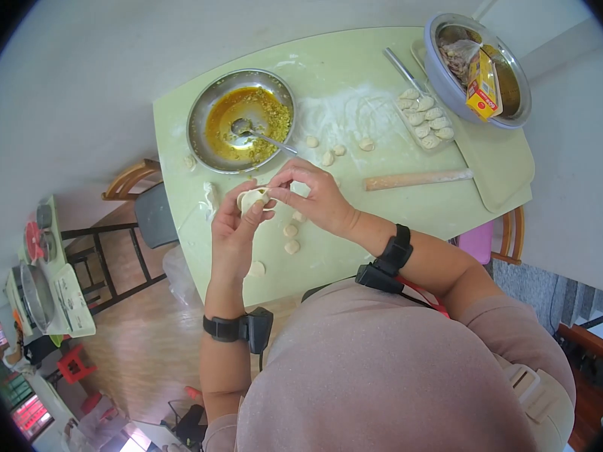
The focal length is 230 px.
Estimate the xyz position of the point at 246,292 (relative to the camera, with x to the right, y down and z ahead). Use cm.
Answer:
(-12.7, 15.2, 50.5)

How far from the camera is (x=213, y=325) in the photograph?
28.5 cm

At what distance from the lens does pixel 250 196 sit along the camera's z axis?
0.300 meters

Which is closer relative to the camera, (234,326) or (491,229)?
(234,326)

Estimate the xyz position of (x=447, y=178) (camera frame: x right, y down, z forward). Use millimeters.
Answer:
(329, -108, 440)

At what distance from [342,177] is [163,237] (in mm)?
892

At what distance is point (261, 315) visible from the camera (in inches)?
11.97

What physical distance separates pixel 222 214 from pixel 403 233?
249 mm

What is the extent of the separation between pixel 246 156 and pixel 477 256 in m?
1.087

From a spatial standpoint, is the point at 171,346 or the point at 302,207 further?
the point at 171,346

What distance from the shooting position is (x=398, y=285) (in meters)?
0.313

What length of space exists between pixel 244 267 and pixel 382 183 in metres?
0.314

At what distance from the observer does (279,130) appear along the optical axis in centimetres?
45.4

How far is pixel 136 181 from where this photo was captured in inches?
31.48

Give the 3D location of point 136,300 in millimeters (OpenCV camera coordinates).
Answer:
(-1125, 501, 1214)

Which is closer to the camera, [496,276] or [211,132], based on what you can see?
[211,132]

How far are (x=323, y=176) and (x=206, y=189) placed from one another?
294 mm

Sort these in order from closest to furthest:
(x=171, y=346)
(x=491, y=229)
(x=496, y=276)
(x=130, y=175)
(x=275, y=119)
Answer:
(x=275, y=119), (x=130, y=175), (x=491, y=229), (x=496, y=276), (x=171, y=346)

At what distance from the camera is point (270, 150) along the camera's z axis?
0.443 metres

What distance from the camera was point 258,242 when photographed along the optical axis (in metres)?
0.495

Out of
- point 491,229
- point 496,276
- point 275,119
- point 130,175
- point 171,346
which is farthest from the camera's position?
point 171,346

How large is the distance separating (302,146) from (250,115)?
14.3 cm

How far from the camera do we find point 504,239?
0.800m
